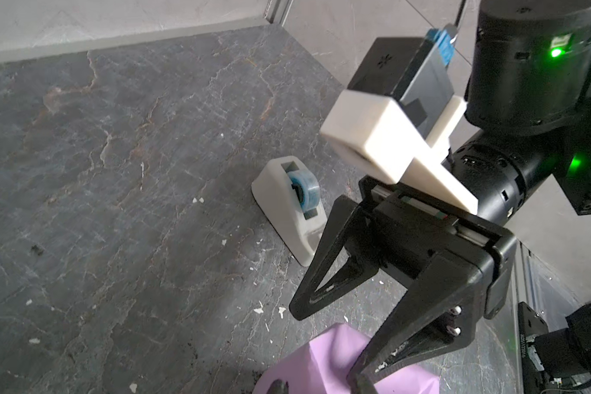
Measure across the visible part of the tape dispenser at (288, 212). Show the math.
Physical span ≈ 6.9 cm
Edges: (271, 224), (320, 191)
Span in pixels = √((320 − 271)² + (224 − 191)²) = 59 px
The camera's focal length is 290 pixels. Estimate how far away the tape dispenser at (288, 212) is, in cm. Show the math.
Depth = focal length × physical span ÷ span in pixels = 290 × 6.9 ÷ 59 = 33.9 cm
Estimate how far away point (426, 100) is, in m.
0.112
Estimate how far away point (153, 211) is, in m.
0.280
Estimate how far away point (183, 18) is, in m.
0.460
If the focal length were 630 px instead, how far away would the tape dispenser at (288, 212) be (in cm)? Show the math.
Depth = focal length × physical span ÷ span in pixels = 630 × 6.9 ÷ 59 = 73.7 cm
